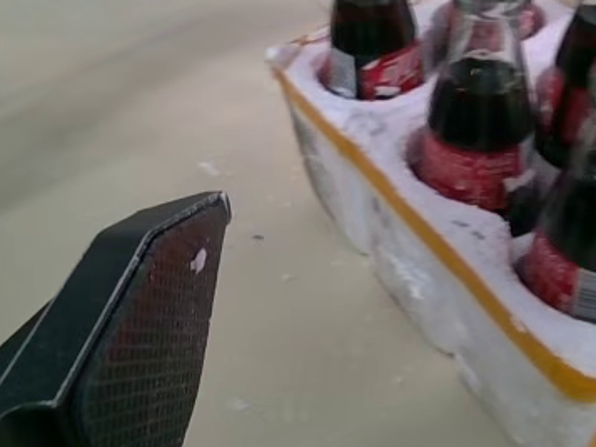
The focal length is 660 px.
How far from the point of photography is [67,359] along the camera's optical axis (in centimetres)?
6.3

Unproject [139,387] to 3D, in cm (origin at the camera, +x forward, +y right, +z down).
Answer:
(7.2, -1.6, 1.7)

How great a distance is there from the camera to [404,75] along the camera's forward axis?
336mm

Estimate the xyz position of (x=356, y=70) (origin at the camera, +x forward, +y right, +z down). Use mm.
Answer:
(331, 30, -78)

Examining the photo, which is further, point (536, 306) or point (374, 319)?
point (374, 319)

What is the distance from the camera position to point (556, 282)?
0.227m

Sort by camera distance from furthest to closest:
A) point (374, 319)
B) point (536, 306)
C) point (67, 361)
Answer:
point (374, 319)
point (536, 306)
point (67, 361)

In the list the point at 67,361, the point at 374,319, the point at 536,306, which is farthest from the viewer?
the point at 374,319

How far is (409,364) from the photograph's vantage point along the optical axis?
0.338m

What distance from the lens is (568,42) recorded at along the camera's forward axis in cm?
28.7

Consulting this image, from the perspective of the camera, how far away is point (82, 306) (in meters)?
0.069

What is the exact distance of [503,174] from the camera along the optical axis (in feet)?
0.907

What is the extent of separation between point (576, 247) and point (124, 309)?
0.606ft

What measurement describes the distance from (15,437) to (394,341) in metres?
0.302

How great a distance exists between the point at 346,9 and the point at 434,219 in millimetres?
122

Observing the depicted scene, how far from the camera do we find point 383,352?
34.6 cm

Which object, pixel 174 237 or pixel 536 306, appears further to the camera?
pixel 536 306

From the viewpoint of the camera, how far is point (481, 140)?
0.882 feet

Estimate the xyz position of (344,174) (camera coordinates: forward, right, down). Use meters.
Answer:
(0.341, 0.025, -0.026)

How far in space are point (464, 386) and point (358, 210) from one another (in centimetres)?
10.4

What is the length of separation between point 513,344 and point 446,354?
9.7 cm
